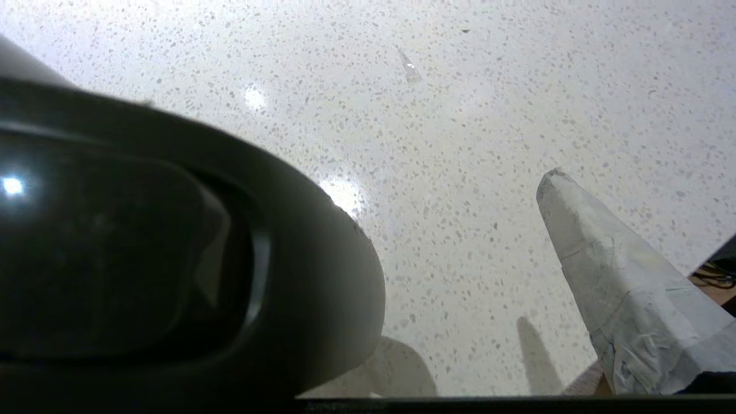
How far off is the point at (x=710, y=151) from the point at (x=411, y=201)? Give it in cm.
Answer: about 20.8 cm
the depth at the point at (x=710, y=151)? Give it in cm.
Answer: about 24.9 cm
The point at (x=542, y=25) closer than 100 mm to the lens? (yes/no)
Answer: no
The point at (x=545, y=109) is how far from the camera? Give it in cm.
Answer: about 25.9 cm
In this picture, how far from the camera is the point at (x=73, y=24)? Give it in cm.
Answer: about 29.5 cm
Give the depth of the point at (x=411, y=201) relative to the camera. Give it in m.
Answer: about 0.243 m
